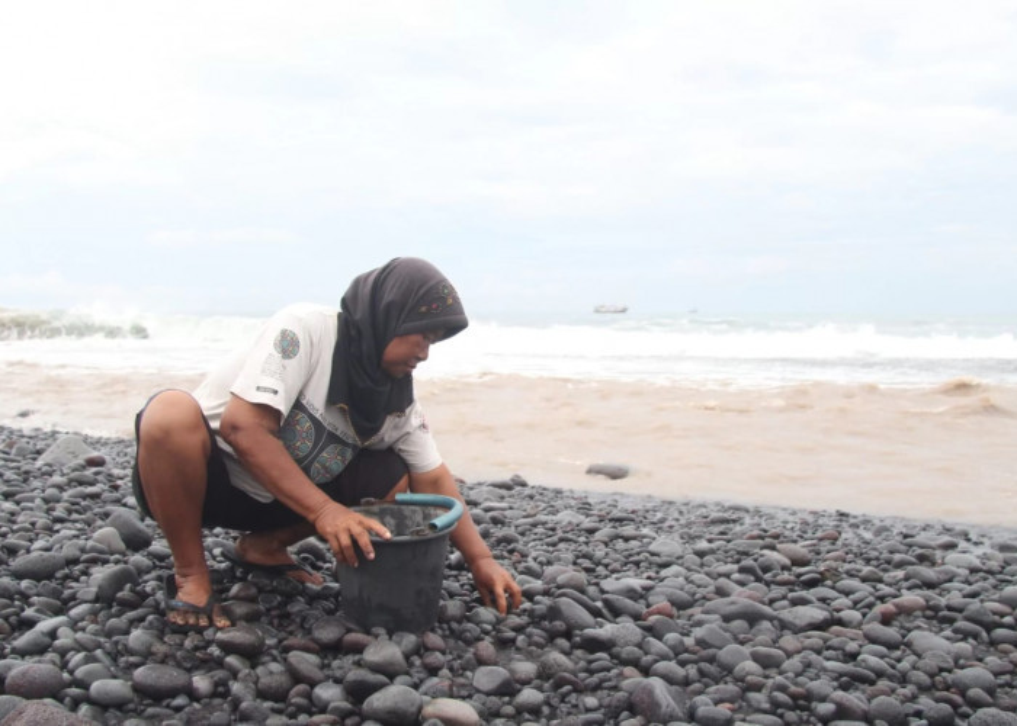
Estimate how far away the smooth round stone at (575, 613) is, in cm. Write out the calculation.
Edge pixels: (552, 600), (594, 627)
Real size ≈ 17.6 cm
Size in the image = sqrt((594 - 552)^2 + (627 - 600)^2) = 50 px
Focal length ≈ 860 px
Depth = focal length * real size / size in the image = 860 * 17.6 / 50 = 302.7 cm
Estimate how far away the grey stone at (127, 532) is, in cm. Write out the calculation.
Edge pixels: (113, 510), (146, 548)
Real size ≈ 21.0 cm
Size in the image = sqrt((146 - 113)^2 + (548 - 510)^2) = 50 px
Depth = focal length * real size / size in the image = 860 * 21.0 / 50 = 361.2 cm
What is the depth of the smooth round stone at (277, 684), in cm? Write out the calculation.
Edge pixels: (256, 684), (293, 684)
Real size ≈ 10.6 cm
Size in the image = 293 - 256 = 37 px
Depth = focal length * real size / size in the image = 860 * 10.6 / 37 = 246.4 cm
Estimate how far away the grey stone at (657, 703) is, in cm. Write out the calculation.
Edge pixels: (629, 701), (685, 701)
Real size ≈ 16.2 cm
Size in the image = 685 - 629 = 56 px
Depth = focal length * real size / size in the image = 860 * 16.2 / 56 = 248.8 cm
